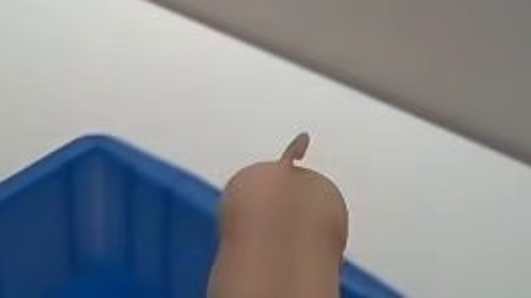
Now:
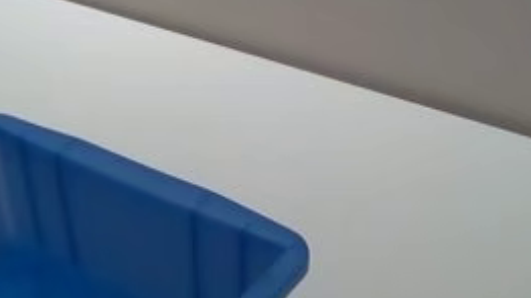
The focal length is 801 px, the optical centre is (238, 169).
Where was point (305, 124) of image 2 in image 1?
[389, 163]
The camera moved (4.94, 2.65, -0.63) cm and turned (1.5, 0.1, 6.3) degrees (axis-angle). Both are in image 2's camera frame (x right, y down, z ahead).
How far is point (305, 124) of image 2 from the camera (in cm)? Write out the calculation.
Match in image 1: (389, 163)
Lens distortion: small
Corrected for the turn = (389, 163) rotated by (-1.5, -0.1, -6.3) degrees = (387, 167)
Shift in x = 387 - 305 = 82 px
Pixels from centre = 387 - 238 = 149 px
Depth = (focal length × move right - pixels from centre × move ahead) / shift = (801 × 4.94 - 149 × (-0.63)) / 82 = (3956.94 - (-93.87)) / 82 = 4050.81 / 82 = 49.4 cm
